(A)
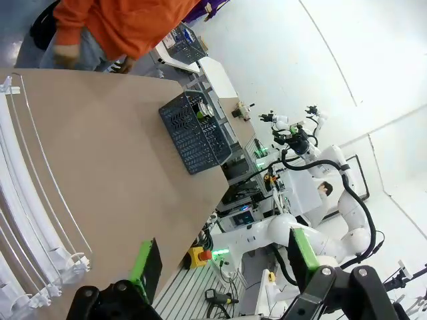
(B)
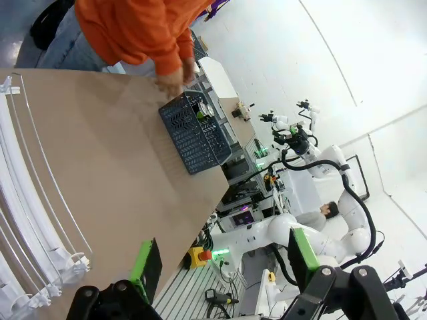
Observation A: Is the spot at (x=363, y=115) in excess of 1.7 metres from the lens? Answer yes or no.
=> Yes.
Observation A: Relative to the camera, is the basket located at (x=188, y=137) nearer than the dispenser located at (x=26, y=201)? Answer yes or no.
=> No.
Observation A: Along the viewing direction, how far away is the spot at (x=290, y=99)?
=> 3.86 metres.
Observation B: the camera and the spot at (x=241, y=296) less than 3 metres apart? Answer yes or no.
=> Yes.
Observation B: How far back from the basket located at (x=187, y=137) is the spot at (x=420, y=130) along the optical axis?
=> 2.40 metres.
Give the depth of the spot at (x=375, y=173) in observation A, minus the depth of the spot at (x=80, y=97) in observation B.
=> 3.24 metres.
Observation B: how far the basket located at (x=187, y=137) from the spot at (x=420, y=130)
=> 4.54 metres.
